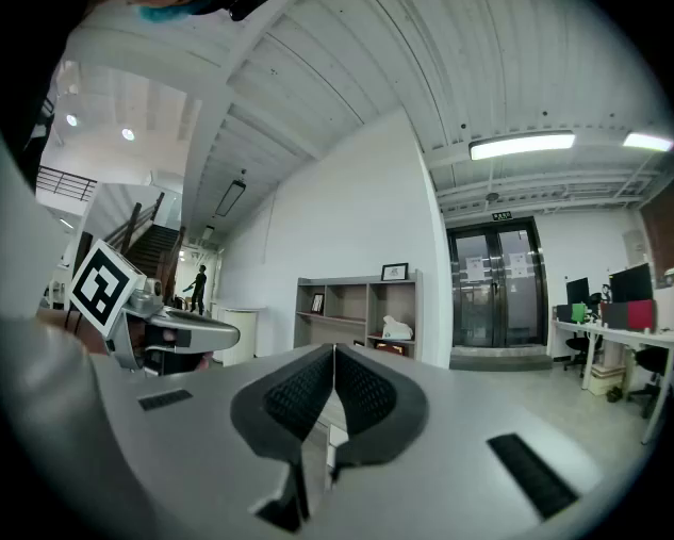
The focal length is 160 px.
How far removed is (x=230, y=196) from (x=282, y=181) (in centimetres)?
82.7

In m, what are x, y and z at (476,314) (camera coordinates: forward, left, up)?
(2.266, -2.469, -0.804)

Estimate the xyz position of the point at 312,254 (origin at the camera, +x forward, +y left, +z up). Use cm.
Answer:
(137.8, 21.3, 13.9)

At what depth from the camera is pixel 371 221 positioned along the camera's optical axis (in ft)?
3.415

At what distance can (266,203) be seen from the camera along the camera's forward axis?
7.918ft

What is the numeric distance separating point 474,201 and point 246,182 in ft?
12.613

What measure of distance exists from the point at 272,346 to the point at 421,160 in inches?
84.57

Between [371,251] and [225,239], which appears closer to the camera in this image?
[371,251]

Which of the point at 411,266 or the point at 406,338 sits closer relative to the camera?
the point at 406,338

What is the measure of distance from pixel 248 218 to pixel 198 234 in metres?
2.484

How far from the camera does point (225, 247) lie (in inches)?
157.67

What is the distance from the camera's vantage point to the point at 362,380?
7.8 centimetres

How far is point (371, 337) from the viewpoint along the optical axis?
30.01 inches

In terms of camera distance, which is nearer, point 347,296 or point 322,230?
point 347,296

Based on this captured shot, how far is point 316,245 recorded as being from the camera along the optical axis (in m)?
1.364

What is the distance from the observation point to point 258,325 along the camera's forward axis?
1847 mm

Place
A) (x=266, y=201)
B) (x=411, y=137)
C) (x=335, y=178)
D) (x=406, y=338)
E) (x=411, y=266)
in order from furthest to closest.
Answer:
1. (x=266, y=201)
2. (x=335, y=178)
3. (x=411, y=137)
4. (x=411, y=266)
5. (x=406, y=338)

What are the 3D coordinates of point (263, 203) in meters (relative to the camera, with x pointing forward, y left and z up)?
(2.526, 1.277, 1.143)

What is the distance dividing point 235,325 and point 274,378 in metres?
1.496

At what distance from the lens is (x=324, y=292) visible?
1.206 metres

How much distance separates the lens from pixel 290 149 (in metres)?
1.691

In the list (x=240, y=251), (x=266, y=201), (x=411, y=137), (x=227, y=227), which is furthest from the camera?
(x=227, y=227)

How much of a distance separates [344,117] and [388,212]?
3.996ft
